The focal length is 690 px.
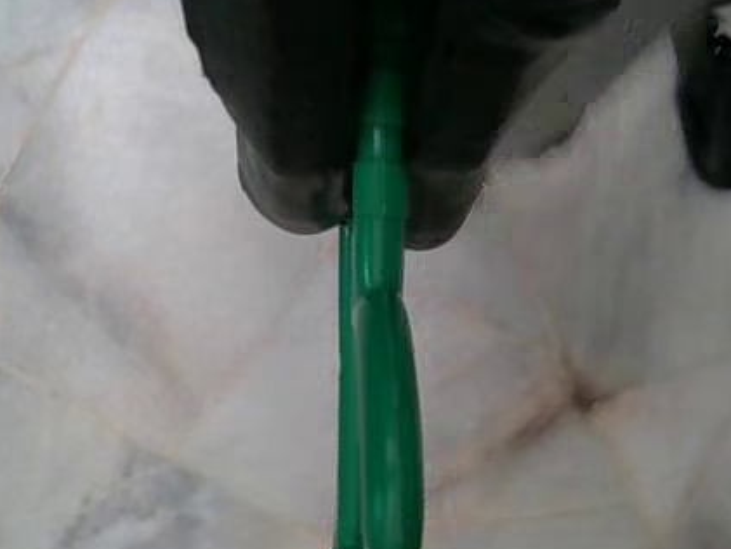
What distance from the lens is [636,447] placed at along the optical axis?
615 mm

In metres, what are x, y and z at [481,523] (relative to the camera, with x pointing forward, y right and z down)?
(0.608, 0.102, 0.219)

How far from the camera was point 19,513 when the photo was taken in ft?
1.972

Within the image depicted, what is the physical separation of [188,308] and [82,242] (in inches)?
4.23

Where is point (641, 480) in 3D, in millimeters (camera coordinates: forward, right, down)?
(615, 245, 183)

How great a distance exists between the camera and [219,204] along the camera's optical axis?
0.596 meters

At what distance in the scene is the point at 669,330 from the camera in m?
0.620

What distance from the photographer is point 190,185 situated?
0.593 metres

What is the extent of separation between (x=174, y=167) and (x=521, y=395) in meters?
0.361

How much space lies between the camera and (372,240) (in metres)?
0.069

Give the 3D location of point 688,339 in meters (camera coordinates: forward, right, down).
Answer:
(0.621, 0.288, 0.058)

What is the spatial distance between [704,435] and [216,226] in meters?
0.470

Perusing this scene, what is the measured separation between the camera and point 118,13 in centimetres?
58.2

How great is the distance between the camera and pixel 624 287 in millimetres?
618

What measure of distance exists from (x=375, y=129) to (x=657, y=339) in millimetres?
611

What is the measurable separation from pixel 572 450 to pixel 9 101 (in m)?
0.574

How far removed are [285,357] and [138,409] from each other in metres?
0.139

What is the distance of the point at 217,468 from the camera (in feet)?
1.987
